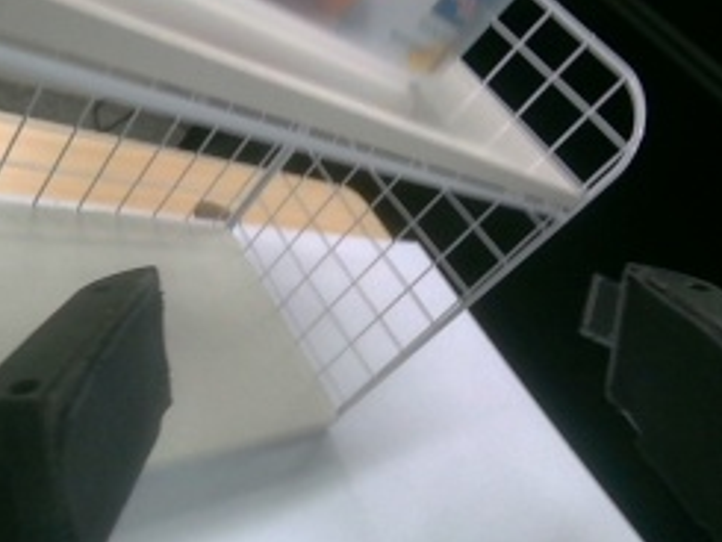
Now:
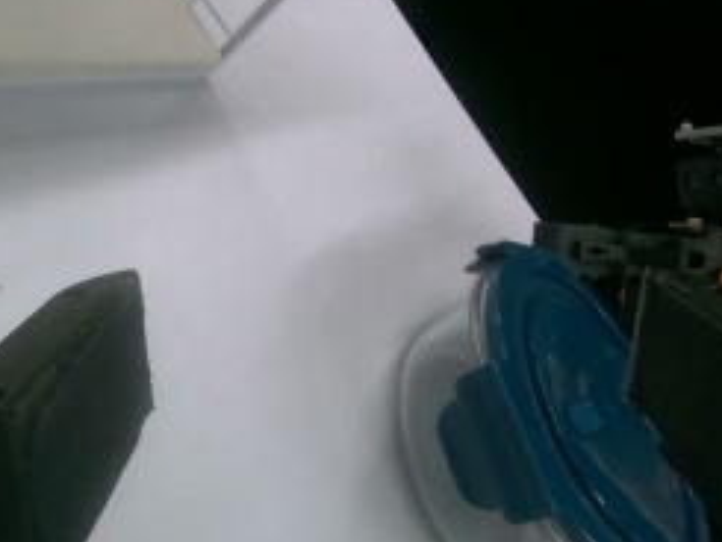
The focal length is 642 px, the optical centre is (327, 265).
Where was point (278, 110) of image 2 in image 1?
[380, 446]
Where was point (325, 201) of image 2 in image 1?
[419, 525]
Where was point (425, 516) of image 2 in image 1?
out of view
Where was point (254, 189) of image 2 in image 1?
[362, 521]
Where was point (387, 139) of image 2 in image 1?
[472, 458]
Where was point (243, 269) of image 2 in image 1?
out of view
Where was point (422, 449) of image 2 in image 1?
out of view
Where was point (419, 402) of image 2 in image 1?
out of view
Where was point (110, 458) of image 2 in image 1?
on the gripper
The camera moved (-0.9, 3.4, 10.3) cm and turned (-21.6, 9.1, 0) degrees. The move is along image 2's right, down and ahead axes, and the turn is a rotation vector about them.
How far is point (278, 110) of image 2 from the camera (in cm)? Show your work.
Same point in image 1: (380, 446)
Lens distortion: small
Corrected for the turn = (380, 446) rotated by (21.6, -9.1, 0) degrees = (277, 199)
Shift in y = 199 - 110 = 89 px
Pixels from centre = 199 - 265 = -66 px
Depth = (focal length * move down - pixels from centre * move ahead) / shift = (642 * 3.4 - (-66) * 10.3) / 89 = (2182.8 - (-679.8)) / 89 = 2862.6 / 89 = 32.2 cm
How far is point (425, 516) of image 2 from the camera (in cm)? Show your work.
Same point in image 1: out of view, so can't triangulate
Depth by eye ~ 25.6 cm
